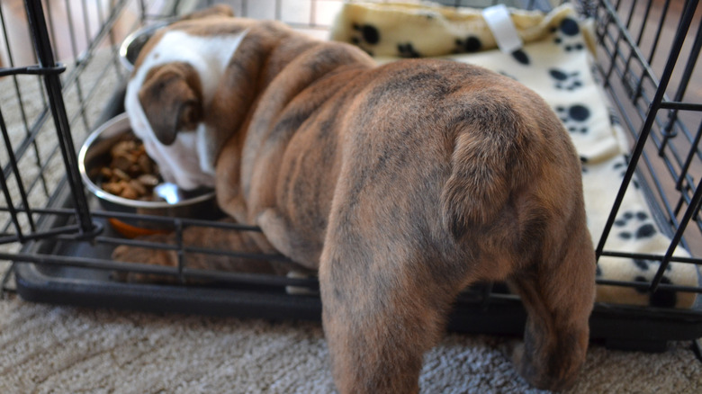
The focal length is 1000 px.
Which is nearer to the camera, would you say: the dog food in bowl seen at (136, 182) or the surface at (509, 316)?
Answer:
That would be the surface at (509, 316).
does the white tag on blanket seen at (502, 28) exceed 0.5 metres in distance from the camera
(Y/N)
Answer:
Y
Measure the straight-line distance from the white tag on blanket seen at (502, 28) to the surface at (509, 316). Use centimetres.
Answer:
approx 38.0 centimetres
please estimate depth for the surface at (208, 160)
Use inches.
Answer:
Approximately 34.6 inches.
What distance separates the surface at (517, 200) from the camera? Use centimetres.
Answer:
Close to 63.0 centimetres.
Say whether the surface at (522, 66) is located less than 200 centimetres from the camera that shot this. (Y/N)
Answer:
Y
